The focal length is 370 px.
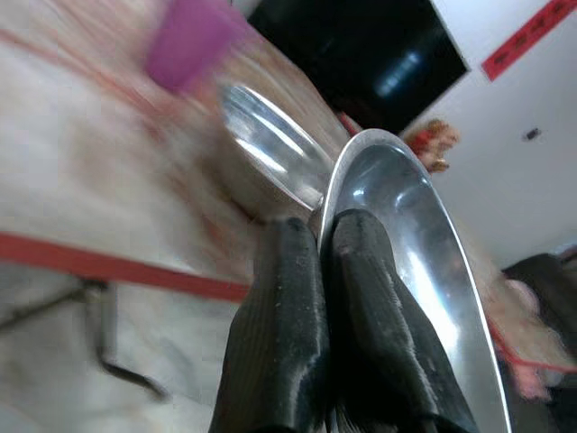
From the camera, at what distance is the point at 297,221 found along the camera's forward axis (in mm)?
85

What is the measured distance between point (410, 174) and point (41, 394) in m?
0.93

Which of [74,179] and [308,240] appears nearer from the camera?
[308,240]

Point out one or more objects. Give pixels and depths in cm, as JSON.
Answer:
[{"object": "steel plate", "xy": [424, 270], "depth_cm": 21.7}, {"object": "steel bowl", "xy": [270, 150], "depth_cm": 32.9}, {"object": "marble table", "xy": [82, 171], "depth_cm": 18.0}]

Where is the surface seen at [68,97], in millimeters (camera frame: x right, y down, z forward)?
(-132, -70, 211)

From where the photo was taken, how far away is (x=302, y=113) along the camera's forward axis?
27.06 inches

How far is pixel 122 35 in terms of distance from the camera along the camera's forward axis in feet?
1.07

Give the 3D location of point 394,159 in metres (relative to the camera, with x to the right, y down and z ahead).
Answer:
(0.048, -0.027, 0.172)

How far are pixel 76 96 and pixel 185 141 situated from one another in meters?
0.08

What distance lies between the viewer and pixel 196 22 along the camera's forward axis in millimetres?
267

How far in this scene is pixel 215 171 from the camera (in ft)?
0.91

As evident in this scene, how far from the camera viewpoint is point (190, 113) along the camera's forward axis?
0.32 m

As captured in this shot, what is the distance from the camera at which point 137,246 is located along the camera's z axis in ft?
0.57

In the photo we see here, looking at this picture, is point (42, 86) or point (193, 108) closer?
point (42, 86)

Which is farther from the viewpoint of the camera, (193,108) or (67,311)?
(67,311)

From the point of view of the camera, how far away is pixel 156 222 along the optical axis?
0.636ft

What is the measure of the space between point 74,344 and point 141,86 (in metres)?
0.78
